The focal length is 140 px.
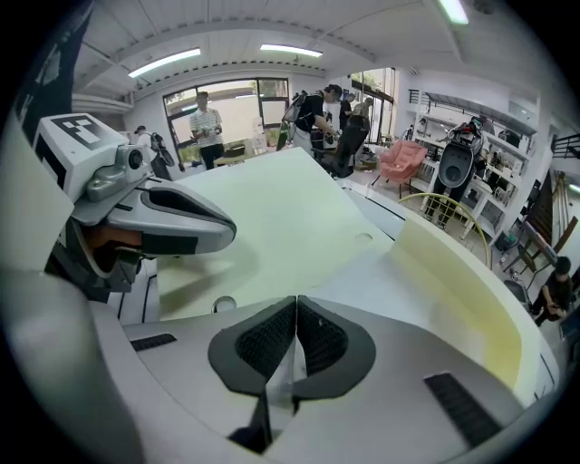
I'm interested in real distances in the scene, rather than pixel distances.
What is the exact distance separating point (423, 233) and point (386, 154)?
2.68 m

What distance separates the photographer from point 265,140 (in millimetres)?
3245

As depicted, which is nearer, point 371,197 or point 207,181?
point 207,181

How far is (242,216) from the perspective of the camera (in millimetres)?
204

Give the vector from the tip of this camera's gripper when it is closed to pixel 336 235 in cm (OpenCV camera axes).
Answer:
(6.5, -4.8, 8.9)

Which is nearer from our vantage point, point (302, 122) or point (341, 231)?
point (341, 231)

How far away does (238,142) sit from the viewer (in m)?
3.40

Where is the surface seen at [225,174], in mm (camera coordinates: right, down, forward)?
(-142, -113, 242)

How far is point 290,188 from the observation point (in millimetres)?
236

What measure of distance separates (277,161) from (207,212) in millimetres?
206

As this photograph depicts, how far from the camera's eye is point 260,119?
2913mm

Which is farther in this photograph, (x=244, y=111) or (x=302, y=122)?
(x=244, y=111)

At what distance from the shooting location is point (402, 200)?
19.61 inches

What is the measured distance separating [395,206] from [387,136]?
8.07m

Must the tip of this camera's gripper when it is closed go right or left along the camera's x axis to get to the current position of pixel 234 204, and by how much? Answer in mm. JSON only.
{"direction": "left", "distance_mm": 97}

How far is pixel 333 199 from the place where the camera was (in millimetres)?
229

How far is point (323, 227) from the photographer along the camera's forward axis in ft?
0.66

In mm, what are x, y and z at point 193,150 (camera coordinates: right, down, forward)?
(-2930, -2286, 2998)

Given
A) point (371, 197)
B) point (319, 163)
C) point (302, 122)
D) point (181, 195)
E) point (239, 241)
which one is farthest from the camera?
point (319, 163)

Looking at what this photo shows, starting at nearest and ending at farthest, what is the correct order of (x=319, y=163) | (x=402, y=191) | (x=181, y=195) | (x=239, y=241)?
(x=181, y=195) < (x=239, y=241) < (x=319, y=163) < (x=402, y=191)

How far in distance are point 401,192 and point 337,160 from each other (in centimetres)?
124.5

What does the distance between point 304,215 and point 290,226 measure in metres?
0.03

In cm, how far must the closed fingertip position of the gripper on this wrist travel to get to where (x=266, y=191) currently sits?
18.0

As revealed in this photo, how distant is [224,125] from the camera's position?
2971 millimetres

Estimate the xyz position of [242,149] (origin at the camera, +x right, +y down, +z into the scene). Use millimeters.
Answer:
(-541, -809, 1186)

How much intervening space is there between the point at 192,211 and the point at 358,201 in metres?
0.29
